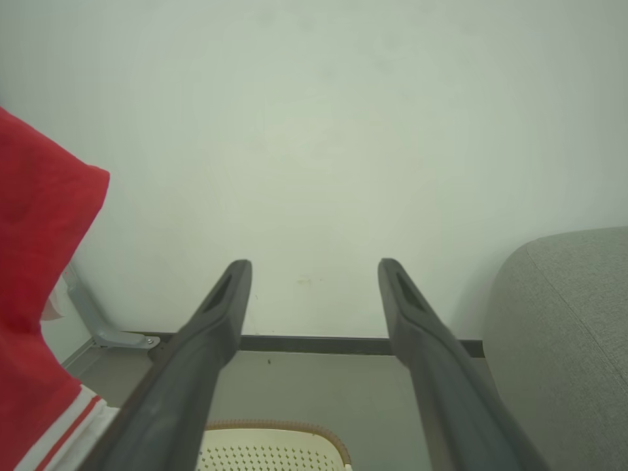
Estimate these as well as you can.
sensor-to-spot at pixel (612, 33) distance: 15.9 inches
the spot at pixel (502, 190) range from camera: 20.6 inches
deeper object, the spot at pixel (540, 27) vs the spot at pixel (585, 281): the spot at pixel (540, 27)
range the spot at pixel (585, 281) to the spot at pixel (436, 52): 14.5 inches
